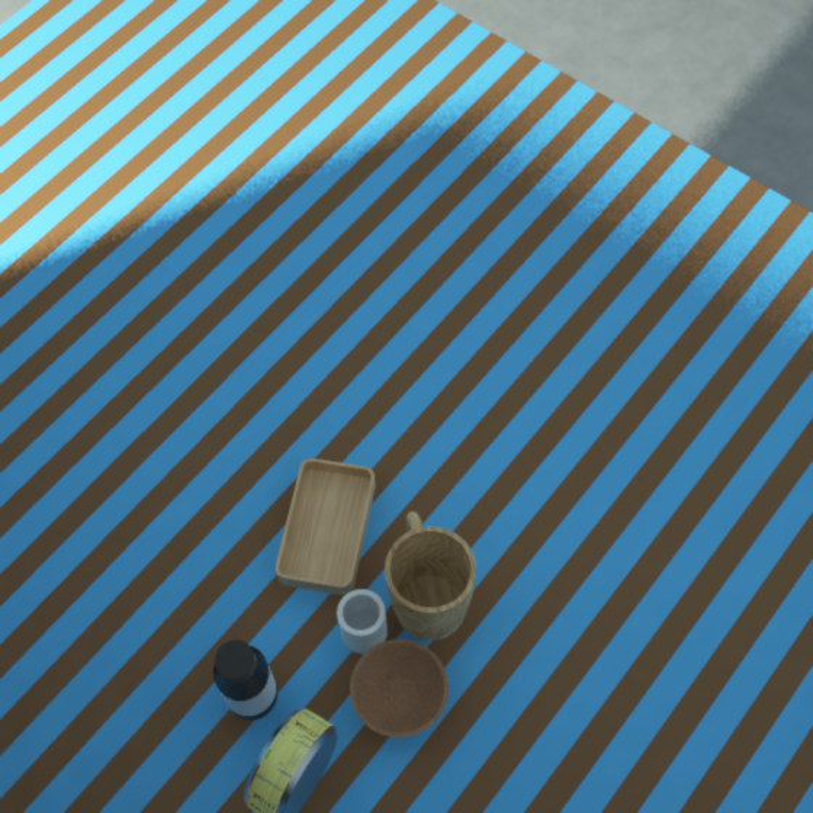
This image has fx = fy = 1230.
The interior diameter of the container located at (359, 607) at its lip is 30 millimetres.
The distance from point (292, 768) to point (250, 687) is 73 millimetres.
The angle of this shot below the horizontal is 62 deg.
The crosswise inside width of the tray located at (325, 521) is 62 millimetres.
